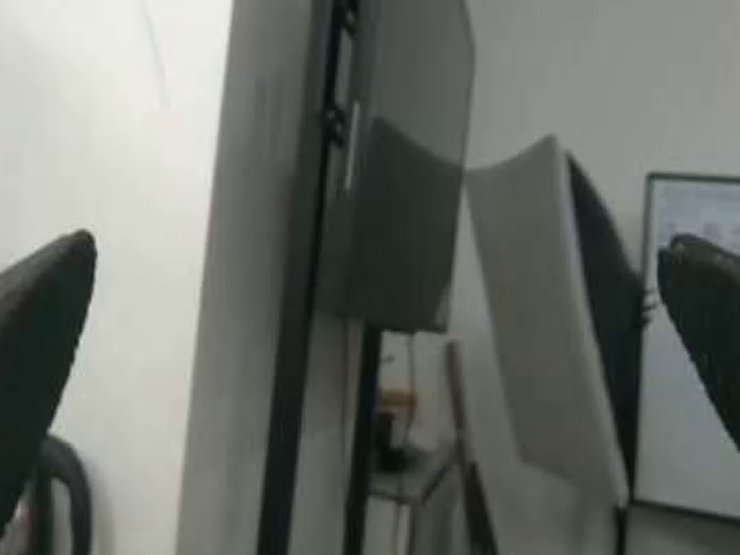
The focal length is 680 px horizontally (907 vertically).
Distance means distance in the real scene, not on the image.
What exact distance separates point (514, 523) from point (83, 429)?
7.956 ft

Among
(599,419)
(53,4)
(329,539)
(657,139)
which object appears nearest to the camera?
(53,4)

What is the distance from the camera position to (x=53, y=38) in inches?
39.08

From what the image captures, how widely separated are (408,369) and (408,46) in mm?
1933

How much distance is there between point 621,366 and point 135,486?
124.5cm

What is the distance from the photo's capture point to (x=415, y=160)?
113.1 centimetres

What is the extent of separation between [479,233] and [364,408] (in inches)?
25.67

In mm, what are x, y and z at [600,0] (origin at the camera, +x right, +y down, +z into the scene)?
(939, -856, 2826)

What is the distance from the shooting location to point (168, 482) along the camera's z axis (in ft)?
3.001

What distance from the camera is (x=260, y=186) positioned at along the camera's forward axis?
1043mm

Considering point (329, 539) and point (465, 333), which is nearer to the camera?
point (329, 539)

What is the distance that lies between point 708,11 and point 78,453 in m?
2.665

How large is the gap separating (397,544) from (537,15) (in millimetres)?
1818

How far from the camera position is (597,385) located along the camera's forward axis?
1.652 meters

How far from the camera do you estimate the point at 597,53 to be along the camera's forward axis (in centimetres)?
281.4

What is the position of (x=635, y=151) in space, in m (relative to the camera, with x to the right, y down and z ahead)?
(1.047, -0.377, 2.762)

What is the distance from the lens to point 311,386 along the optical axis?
120.8cm

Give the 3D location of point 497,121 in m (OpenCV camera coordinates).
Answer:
(0.530, -0.496, 2.890)

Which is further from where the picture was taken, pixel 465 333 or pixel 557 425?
pixel 465 333

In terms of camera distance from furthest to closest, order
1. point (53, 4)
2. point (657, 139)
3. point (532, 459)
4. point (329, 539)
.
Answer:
1. point (657, 139)
2. point (532, 459)
3. point (329, 539)
4. point (53, 4)

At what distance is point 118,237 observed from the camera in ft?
3.115

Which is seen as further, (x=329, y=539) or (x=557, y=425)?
(x=557, y=425)

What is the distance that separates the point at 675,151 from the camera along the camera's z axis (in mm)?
2716
